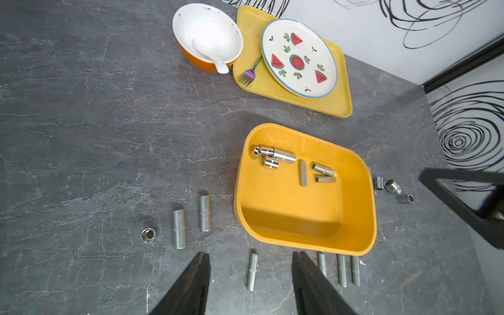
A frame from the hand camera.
Work out how far left or right the fork is from the claw. left 5 millimeters
How far does the hand need to go straight ahead to be even with the fork? approx. 327 millimeters
Which vertical way does the arm shift, in its camera's picture, to aim straight at the fork? up
